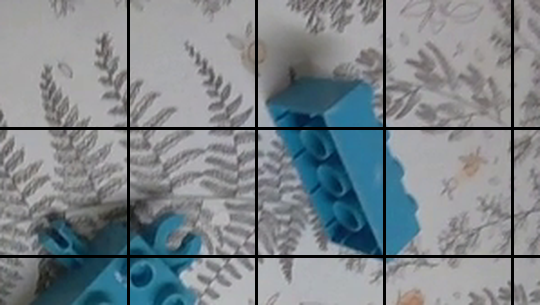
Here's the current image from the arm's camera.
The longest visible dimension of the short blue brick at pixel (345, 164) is 6.9 cm.
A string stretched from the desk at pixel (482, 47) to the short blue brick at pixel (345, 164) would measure 11.8 cm.
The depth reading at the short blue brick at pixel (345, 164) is 23.0 cm.
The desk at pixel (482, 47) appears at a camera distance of 31.2 cm.
